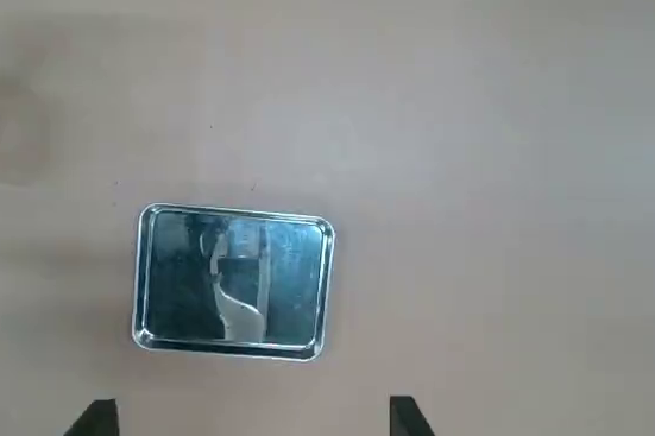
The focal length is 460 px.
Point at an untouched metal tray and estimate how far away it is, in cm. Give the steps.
Position in the image: (234, 283)
Edges: (135, 274), (327, 289)
Size in pixels = √((327 - 135)² + (289 - 274)²) = 193 px
Physical size ≈ 26.6 cm
Depth = focal length × physical size / size in pixels = 460 × 26.6 / 193 = 63.4 cm
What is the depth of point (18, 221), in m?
0.62
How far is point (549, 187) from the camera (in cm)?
65.8
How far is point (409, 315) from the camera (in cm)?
66.5
